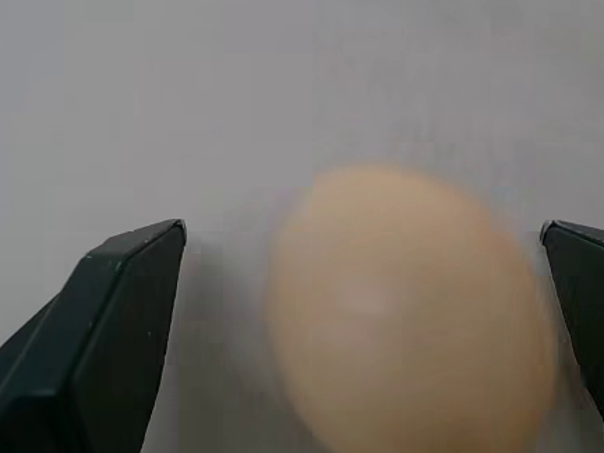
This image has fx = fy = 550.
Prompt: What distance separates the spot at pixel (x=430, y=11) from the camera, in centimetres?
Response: Roughly 14.2 cm.

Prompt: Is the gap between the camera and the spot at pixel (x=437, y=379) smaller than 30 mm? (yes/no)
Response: no

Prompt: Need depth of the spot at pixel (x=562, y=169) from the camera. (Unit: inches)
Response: Roughly 4.5 in.

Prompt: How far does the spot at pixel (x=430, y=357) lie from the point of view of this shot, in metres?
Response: 0.078 m, roughly.

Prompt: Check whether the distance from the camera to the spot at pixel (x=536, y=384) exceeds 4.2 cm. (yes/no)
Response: yes

